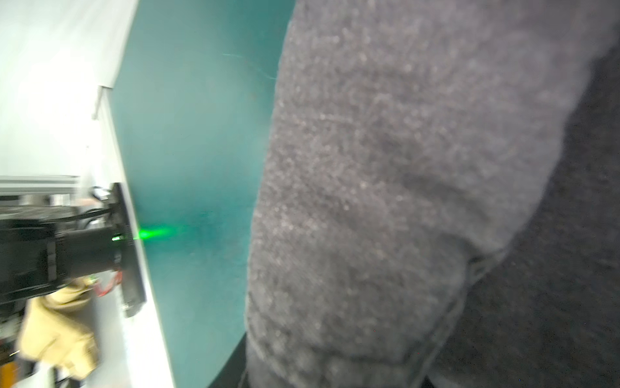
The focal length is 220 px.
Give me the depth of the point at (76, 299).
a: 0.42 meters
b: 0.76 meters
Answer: a
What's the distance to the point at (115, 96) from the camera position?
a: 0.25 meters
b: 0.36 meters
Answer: b
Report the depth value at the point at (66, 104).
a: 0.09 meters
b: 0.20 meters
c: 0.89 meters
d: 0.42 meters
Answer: d
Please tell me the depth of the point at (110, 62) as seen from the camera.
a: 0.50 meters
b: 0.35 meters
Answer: b
